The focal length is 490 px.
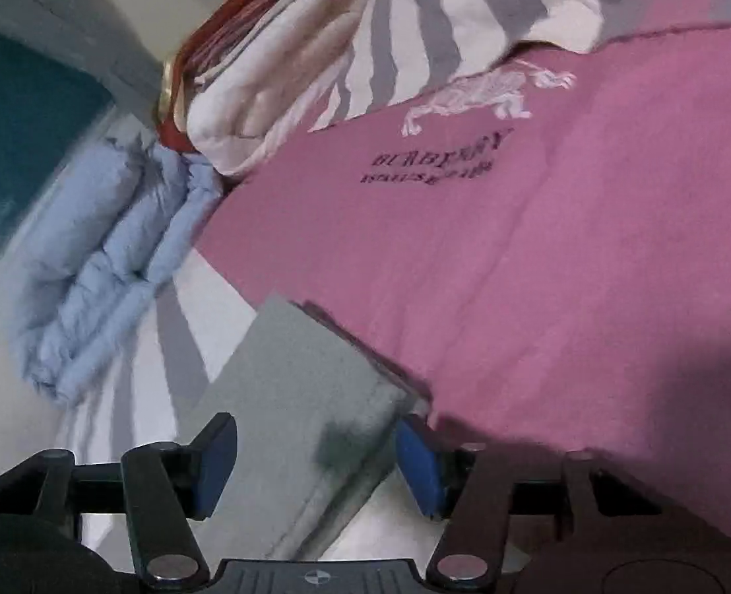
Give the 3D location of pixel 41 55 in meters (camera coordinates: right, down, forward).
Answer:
(-1.194, -0.933, 1.396)

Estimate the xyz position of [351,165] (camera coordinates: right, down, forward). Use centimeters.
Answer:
(-1.2, -12.4, 45.3)

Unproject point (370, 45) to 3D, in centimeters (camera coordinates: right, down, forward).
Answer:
(1.1, -29.6, 52.6)

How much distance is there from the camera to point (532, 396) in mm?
164

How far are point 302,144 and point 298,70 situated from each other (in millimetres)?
235

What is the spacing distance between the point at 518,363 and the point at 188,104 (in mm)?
781

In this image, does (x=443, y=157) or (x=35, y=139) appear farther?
(x=35, y=139)

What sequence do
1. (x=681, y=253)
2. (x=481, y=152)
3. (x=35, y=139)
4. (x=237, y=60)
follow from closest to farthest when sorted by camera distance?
(x=681, y=253) < (x=481, y=152) < (x=237, y=60) < (x=35, y=139)

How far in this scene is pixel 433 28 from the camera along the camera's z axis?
421 mm

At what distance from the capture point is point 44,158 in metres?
1.481

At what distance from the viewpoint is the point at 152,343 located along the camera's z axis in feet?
1.984

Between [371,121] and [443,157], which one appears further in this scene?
[371,121]

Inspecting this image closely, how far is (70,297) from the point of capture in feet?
2.611

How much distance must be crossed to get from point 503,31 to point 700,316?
308 millimetres

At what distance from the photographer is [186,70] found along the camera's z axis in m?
0.745

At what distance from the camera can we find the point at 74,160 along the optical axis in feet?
5.019

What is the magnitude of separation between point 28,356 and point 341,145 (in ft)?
2.339

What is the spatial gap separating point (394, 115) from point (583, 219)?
312 mm

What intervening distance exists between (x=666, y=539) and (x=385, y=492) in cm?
14.0

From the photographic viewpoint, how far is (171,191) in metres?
0.827

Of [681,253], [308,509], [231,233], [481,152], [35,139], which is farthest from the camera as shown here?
[35,139]

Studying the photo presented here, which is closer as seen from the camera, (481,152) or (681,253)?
(681,253)

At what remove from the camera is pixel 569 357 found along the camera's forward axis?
0.163m
